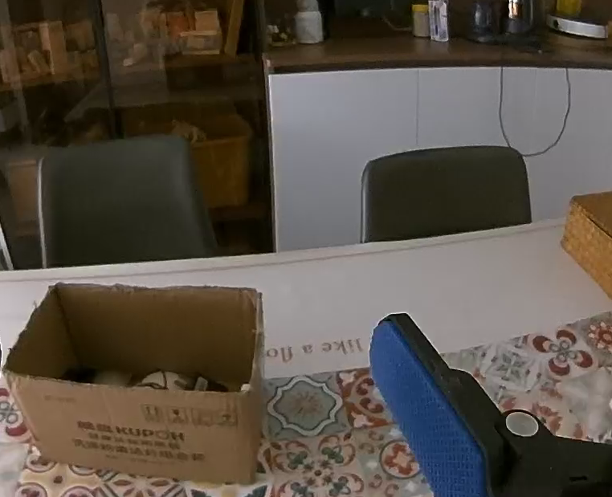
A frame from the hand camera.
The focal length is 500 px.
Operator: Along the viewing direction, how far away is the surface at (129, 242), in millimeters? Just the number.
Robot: 1094
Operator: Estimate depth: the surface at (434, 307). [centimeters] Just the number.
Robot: 73
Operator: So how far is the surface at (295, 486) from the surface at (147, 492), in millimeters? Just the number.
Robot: 151
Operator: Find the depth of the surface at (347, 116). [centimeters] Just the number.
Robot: 123
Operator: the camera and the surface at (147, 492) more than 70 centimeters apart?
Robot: nope
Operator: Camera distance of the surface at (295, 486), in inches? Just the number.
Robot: 19
